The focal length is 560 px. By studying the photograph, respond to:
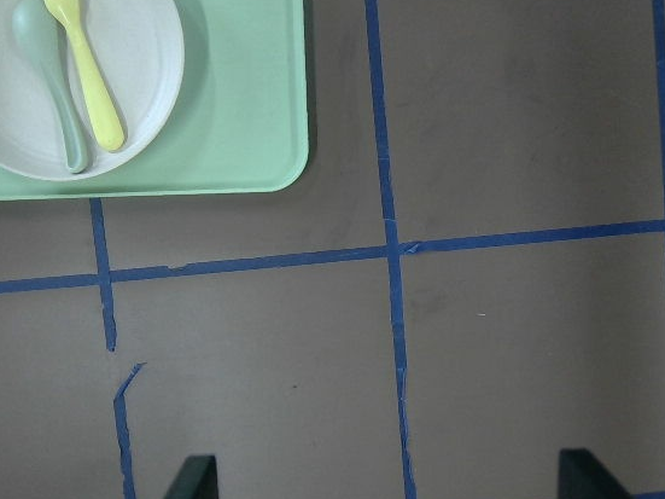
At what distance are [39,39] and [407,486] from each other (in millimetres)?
488

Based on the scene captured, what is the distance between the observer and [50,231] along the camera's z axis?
476mm

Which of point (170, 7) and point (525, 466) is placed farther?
point (525, 466)

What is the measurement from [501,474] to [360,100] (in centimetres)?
34.9

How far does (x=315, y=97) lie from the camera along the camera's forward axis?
468 mm

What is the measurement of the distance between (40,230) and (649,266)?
52.1 centimetres

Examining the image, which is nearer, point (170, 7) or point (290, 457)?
point (170, 7)

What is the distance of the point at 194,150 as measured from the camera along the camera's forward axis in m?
0.470

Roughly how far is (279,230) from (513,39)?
0.821 ft

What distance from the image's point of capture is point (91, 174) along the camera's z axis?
45.3 centimetres

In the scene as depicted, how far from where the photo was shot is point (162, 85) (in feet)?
1.525

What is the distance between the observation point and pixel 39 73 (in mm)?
464

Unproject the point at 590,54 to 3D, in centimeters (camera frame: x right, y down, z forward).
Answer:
(21.4, -16.1, 46.5)

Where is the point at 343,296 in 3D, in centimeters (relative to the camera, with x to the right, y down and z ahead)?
(0.9, 4.1, 48.0)

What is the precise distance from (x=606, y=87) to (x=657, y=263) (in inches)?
6.17

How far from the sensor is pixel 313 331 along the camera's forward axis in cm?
48.3

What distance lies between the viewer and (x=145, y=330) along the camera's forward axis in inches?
19.00

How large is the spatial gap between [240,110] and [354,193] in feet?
0.381

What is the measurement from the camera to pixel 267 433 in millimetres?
489

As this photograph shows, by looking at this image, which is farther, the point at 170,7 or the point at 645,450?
the point at 645,450

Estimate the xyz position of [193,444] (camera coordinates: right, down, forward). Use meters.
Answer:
(-0.122, 0.171, 0.490)
